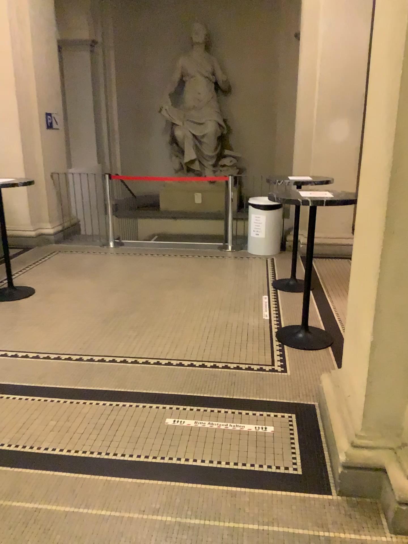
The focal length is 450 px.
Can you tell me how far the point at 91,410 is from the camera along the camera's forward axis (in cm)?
259

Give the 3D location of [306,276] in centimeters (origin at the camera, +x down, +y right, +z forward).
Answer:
(8, 77, 339)

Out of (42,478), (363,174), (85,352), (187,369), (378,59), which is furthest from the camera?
(85,352)

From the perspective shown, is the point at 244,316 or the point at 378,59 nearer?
the point at 378,59

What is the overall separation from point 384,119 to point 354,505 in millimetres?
1589

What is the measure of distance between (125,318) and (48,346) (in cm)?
71

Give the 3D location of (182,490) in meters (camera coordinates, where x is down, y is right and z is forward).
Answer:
(0.99, -0.09, 2.00)

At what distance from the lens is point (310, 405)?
261cm

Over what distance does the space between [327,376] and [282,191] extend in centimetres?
224

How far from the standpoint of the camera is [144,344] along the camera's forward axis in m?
3.41

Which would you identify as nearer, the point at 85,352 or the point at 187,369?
the point at 187,369

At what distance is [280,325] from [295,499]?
1.94 metres

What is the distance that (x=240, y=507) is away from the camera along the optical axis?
6.26 ft

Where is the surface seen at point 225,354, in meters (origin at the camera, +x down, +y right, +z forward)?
(0.64, 0.16, 3.24)

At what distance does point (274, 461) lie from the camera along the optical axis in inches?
85.5

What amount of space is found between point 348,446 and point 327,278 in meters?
3.14

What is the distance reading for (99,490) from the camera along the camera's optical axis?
6.56ft

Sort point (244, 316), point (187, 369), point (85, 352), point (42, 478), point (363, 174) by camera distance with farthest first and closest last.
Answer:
point (244, 316) → point (85, 352) → point (187, 369) → point (42, 478) → point (363, 174)

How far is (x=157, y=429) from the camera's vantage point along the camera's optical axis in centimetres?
241

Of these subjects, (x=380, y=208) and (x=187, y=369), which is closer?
(x=380, y=208)

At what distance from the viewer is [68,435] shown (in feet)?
7.77

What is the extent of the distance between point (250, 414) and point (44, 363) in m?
1.49

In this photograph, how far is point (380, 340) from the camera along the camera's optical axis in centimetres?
184
